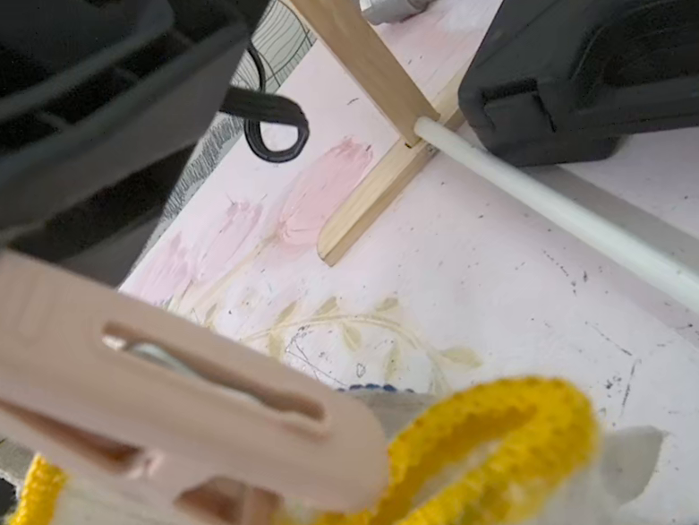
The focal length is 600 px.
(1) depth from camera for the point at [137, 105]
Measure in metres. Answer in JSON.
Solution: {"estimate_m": 0.08}
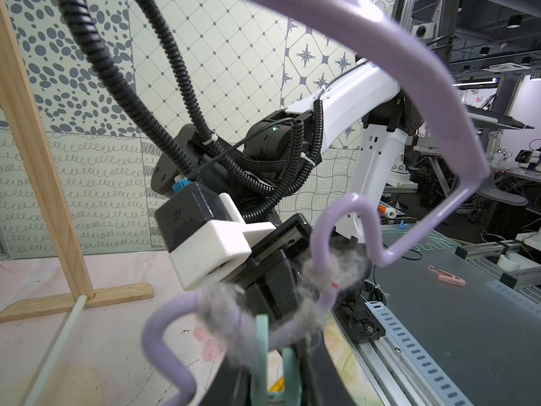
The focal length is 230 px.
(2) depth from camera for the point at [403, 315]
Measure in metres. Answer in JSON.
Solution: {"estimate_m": 0.47}
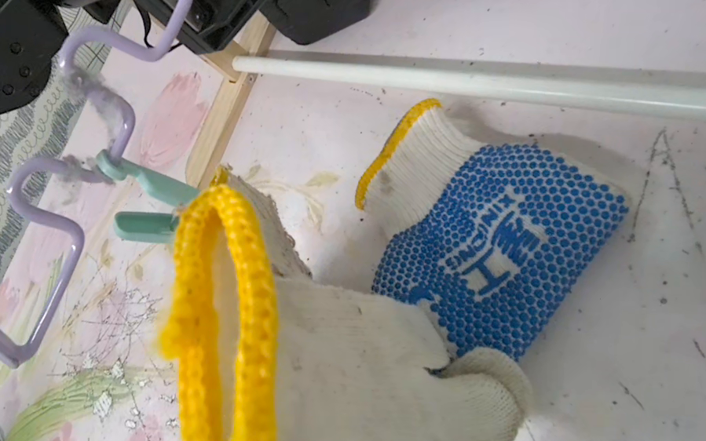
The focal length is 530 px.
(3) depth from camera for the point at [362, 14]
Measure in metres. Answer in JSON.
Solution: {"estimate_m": 0.40}
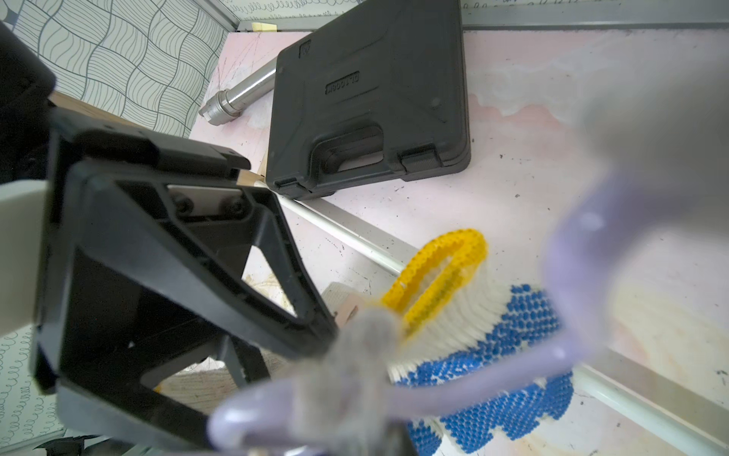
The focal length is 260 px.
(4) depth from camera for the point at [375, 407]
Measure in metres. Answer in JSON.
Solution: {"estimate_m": 0.07}
